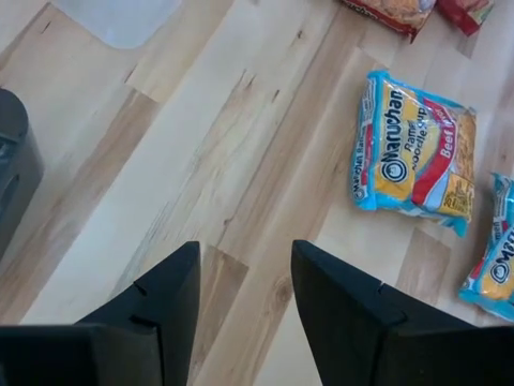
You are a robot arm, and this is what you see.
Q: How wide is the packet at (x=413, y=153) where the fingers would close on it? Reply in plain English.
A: Just about 103 millimeters.
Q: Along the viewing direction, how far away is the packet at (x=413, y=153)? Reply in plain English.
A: Roughly 304 millimeters from the viewpoint.
